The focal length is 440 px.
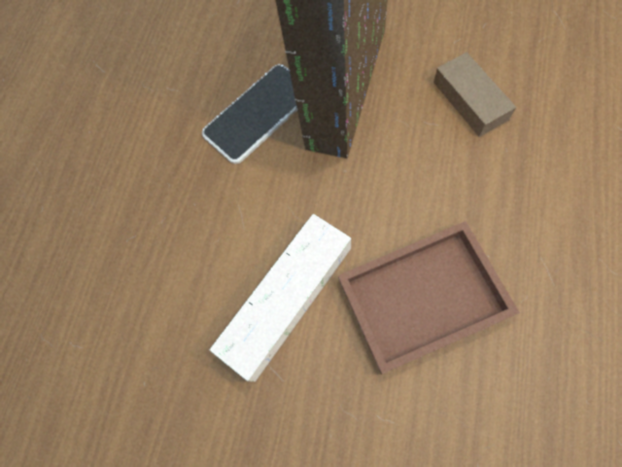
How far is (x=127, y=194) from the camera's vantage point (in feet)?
1.81

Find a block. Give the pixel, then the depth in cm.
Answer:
[473,94], 52.2 cm

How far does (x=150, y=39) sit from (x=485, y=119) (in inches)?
18.69

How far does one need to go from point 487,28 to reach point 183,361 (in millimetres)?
567

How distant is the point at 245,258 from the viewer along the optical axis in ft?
1.67

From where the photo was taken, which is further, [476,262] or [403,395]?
[476,262]

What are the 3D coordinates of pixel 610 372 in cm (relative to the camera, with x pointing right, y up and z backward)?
(29.7, -13.7, -43.5)

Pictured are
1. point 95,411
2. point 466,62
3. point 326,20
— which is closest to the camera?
point 326,20

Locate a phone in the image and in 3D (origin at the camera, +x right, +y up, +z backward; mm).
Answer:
(253, 116), at (-74, 150, -563)

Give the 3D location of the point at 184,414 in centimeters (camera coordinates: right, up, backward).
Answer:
(-13.2, -18.9, -45.7)

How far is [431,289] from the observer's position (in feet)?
1.56

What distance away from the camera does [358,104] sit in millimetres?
516

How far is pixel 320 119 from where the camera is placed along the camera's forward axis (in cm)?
47.4

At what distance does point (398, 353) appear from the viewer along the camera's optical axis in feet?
1.49

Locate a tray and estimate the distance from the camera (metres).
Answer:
(426, 297), 0.472 metres

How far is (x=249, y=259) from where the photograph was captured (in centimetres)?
50.8

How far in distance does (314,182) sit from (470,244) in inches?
7.61

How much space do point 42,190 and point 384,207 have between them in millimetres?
435

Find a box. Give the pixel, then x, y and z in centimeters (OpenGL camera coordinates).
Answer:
[282,299], at (-2.9, -6.7, -45.1)

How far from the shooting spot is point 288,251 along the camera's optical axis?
1.534 ft

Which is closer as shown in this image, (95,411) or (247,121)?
(95,411)
